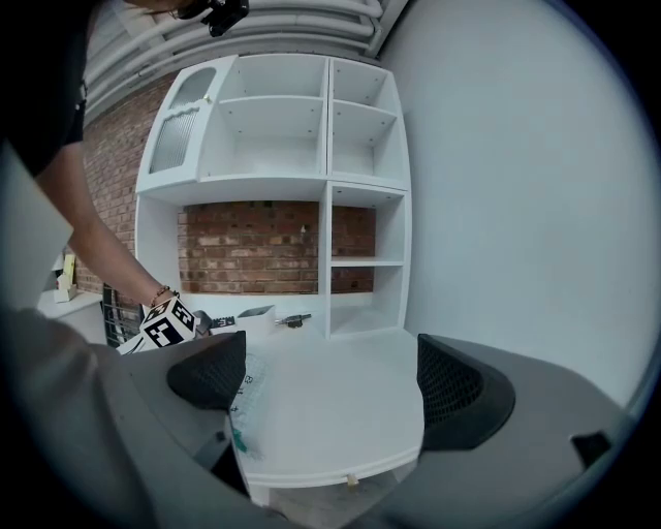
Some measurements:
Input: Can you tell how far the point near (246, 397) is from the camera?
Output: 21.3 centimetres
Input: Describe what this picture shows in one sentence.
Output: A fisheye view from a gripper shows a white desk with a shelving unit above it against a brick wall, while a person's arm reaches in from the left next to a cube with black-and-white markers.
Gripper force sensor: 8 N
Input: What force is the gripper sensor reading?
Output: 8 N
Input: Compare the depth of point (421, 268) and point (451, 323); which is closer to the camera?
Output: point (451, 323)
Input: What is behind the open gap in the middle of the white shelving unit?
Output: A brick wall is behind the open gap.
Input: What is the depth value of point (192, 307)?
Output: 58.7 centimetres
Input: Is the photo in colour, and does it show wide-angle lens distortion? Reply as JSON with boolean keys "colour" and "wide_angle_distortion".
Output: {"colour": true, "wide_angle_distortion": true}
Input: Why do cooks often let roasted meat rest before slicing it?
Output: Resting helps the meat keep more of its juices when it is cut.
